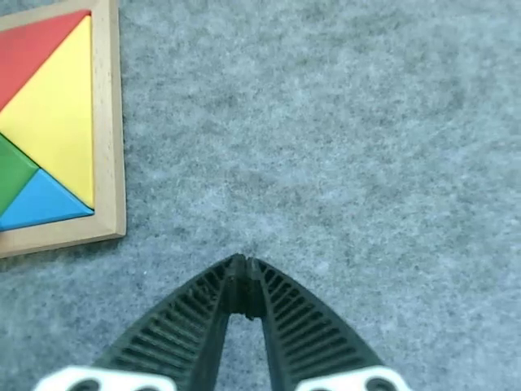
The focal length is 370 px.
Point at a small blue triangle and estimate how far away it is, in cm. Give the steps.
Location: (44, 201)
Edges: (37, 170), (47, 223)
Size in the image = sqrt((47 - 37)**2 + (223 - 170)**2) = 54 px
Physical size ~ 2.3 cm
Depth = focal length * physical size / size in the image = 370 * 2.3 / 54 = 15.8 cm
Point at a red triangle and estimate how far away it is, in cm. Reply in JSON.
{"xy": [28, 45], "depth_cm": 17.4}
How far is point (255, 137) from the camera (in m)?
0.157
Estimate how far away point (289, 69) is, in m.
0.162
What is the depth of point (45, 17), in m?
0.177
